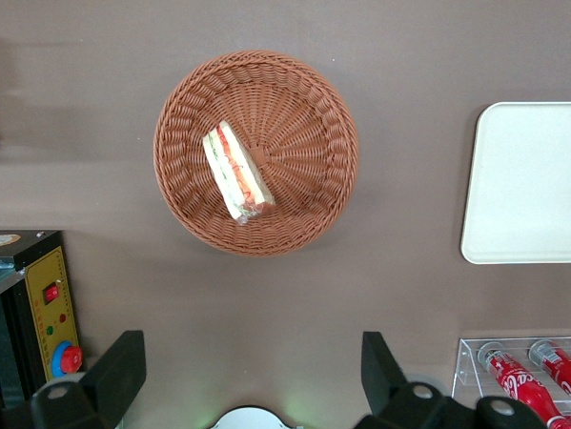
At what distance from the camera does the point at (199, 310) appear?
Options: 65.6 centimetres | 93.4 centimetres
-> 65.6 centimetres
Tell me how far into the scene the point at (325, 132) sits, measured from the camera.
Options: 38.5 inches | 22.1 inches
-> 22.1 inches
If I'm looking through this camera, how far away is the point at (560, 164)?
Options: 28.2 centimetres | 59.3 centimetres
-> 59.3 centimetres
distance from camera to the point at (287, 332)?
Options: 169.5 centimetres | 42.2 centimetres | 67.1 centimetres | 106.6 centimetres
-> 67.1 centimetres
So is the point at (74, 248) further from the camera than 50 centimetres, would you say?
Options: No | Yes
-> Yes
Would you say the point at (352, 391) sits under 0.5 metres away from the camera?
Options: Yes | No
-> No
